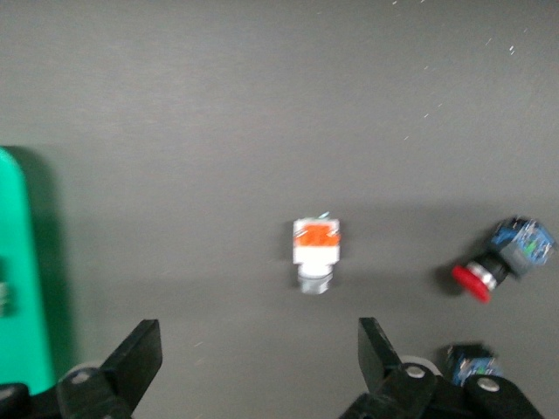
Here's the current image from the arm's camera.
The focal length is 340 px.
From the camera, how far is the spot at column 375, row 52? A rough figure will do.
29 centimeters from the camera.

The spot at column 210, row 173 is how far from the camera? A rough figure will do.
31 centimeters.

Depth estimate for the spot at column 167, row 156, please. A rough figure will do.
I'd say 31 centimeters.

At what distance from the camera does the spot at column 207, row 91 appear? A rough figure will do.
30 centimeters from the camera.

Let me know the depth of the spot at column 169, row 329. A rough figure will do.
About 34 centimeters from the camera.

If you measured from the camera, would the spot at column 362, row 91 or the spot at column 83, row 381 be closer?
The closer one is the spot at column 83, row 381.

